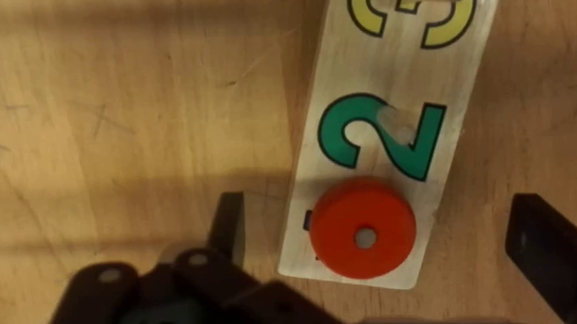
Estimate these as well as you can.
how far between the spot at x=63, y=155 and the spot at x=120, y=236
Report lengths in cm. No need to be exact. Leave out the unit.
4
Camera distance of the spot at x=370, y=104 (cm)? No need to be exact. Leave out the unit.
17
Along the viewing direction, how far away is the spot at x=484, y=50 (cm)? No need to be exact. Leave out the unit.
17
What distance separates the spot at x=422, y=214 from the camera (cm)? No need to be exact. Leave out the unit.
18
